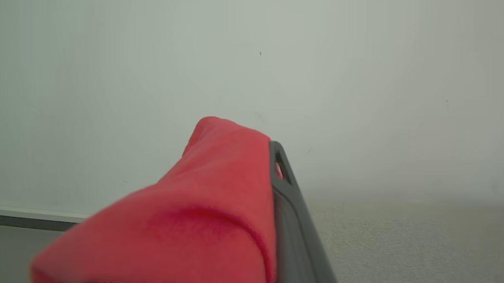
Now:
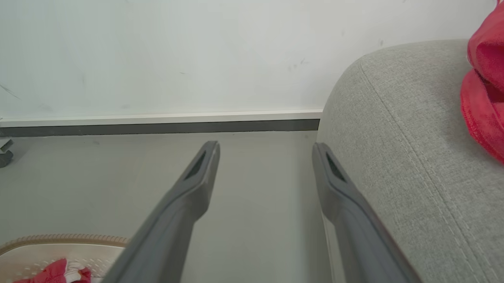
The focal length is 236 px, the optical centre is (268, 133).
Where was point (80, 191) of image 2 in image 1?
out of view
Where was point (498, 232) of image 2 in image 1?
out of view
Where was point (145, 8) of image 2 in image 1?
[117, 132]
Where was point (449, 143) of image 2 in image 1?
out of view
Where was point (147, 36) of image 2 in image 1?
[113, 152]
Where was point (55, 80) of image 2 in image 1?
[9, 172]
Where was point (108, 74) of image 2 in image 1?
[65, 175]
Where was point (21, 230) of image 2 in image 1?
out of view
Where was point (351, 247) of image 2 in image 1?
on the gripper
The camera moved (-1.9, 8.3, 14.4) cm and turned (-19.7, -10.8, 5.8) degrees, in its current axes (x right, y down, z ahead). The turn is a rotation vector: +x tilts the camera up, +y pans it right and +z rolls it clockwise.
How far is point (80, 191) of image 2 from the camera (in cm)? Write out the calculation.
Match in image 1: out of view, so can't triangulate
Estimated depth: about 57.3 cm
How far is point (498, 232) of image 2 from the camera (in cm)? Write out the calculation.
Match in image 1: out of view, so can't triangulate
Estimated depth: about 11.9 cm
